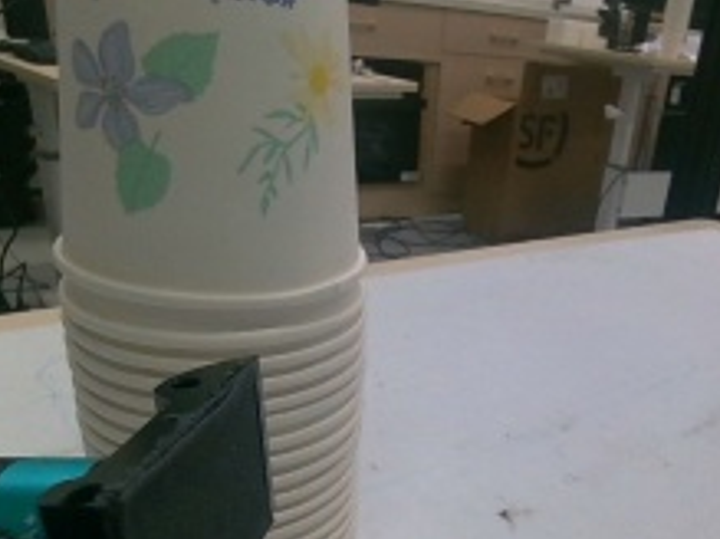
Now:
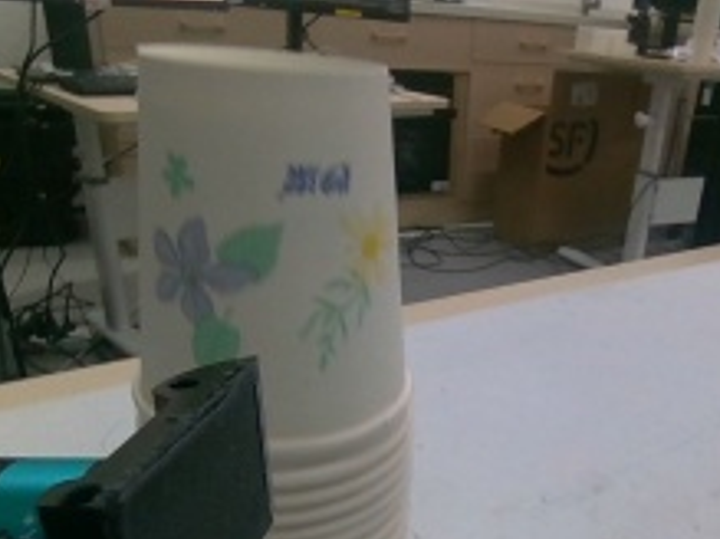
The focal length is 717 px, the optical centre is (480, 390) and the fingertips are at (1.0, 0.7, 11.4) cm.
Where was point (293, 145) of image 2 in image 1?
out of view
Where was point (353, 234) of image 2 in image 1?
[299, 60]
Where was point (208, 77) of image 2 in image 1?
out of view
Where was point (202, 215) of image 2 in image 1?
[125, 19]
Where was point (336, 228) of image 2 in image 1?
[280, 48]
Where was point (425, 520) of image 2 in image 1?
[383, 452]
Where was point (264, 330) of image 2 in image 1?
[197, 160]
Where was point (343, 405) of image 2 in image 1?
[287, 260]
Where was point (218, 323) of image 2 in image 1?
[144, 149]
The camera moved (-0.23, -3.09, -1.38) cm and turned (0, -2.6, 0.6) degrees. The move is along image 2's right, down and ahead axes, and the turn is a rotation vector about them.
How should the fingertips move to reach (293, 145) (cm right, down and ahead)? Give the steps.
Same point in image 1: out of view, so can't triangulate
Depth by eye ≈ 14.0 cm
Right of the camera = (x - centre x) × depth / focal length = (293 - 480) × 14.0 / 717 = -3.7 cm
Down from the camera = (y - centre y) × depth / focal length = (145 - 390) × 14.0 / 717 = -4.8 cm
From the fingertips = (right, down, depth) - fingertips = (-3.7, -4.8, 14.0) - (1.0, 0.7, 11.4) = (-4.7, -5.5, 2.6) cm
Between the fingers? no
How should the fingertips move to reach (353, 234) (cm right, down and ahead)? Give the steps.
Same point in image 1: (299, 60)
Lens distortion: small
Without the rotation = (299, 60) rotated by (0, 2.6, -0.6) degrees = (330, 65)
Disparity in y = 65 - 234 = -169 px
Pixels from centre = 65 - 390 = -325 px
Depth = (focal length × move down - pixels from centre × move ahead) / disparity = (717 × (-3.09) - (-325) × (-1.38)) / (-169) = (-2215.53 - 448.5) / (-169) = -2664.03 / (-169) = 15.8 cm
Right of the camera = (x - centre x) × depth / focal length = (353 - 480) × 15.8 / 717 = -2.8 cm
Down from the camera = (y - centre y) × depth / focal length = (234 - 390) × 15.8 / 717 = -3.4 cm
From the fingertips = (right, down, depth) - fingertips = (-2.8, -3.4, 15.8) - (1.0, 0.7, 11.4) = (-3.8, -4.1, 4.4) cm
Between the fingers? no
